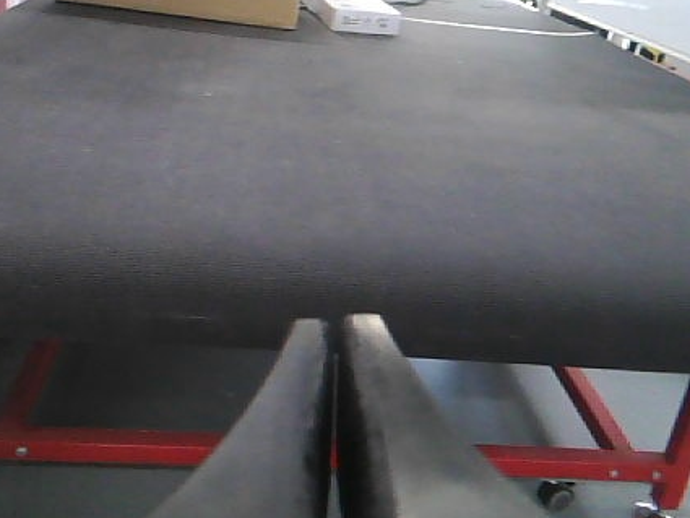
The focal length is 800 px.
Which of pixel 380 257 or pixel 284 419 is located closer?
pixel 284 419

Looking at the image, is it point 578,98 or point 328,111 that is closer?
point 328,111

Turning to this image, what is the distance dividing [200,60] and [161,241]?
61.2 cm

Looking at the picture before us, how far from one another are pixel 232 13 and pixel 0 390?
32.73 inches

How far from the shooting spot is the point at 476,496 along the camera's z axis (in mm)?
75

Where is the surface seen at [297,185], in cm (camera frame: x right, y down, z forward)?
(-4.4, -6.8, 74.8)

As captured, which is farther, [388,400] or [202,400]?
[202,400]

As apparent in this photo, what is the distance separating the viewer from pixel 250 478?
0.078 metres

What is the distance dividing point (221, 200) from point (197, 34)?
749mm

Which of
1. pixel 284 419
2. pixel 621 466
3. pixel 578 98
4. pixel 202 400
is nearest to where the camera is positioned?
pixel 284 419

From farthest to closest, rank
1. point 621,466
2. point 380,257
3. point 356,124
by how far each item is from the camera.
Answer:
point 621,466 → point 356,124 → point 380,257

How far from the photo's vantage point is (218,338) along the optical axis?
59.5 cm

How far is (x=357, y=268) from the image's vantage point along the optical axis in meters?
0.633

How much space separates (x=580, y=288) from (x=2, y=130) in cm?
56.4

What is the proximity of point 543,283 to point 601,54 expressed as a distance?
1.206 meters

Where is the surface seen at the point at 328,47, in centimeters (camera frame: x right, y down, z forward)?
(-2.8, -37.1, 138.3)

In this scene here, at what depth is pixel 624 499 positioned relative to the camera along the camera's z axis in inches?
63.49

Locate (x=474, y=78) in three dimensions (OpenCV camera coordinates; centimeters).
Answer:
(21.5, -29.6, 129.8)

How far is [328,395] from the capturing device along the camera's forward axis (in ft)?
0.312

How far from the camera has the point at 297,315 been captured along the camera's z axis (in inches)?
24.27

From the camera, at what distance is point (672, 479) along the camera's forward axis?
1.509 metres

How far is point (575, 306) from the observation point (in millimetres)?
646

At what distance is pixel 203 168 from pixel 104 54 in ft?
1.562
